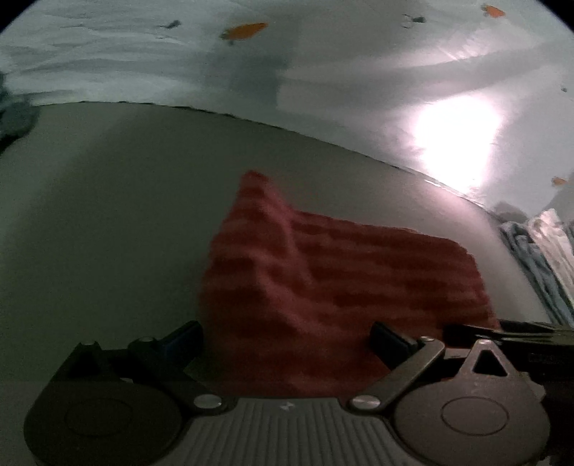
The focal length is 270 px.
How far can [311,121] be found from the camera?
1.432 feet

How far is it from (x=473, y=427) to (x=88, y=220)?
0.286 m

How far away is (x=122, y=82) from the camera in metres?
0.344

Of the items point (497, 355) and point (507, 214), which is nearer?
point (497, 355)

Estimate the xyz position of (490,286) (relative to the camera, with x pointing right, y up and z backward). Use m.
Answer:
(0.289, -0.041, -0.311)

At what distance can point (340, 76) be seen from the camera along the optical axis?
1.236ft

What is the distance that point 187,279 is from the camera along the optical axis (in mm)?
195

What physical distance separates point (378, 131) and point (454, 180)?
0.731ft

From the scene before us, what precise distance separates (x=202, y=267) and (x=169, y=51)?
398mm

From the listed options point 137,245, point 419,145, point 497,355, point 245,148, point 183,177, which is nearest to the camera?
point 497,355

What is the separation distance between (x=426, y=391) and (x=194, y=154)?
339mm

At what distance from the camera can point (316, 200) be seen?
311 millimetres

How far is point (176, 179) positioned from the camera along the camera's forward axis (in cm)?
26.7

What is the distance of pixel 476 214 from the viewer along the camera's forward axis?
1.549ft

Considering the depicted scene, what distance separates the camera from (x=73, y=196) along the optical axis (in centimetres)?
20.6

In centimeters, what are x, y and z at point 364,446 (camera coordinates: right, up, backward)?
(1.5, -3.9, -4.4)

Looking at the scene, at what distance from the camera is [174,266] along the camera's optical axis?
0.198m

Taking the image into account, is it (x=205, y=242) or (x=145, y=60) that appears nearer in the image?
(x=205, y=242)

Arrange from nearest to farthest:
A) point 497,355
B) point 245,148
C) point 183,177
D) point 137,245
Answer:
point 497,355
point 137,245
point 183,177
point 245,148

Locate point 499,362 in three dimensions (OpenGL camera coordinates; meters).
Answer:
(0.074, -0.037, -0.069)

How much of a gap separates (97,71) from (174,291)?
0.483 metres

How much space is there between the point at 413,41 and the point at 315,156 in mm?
286
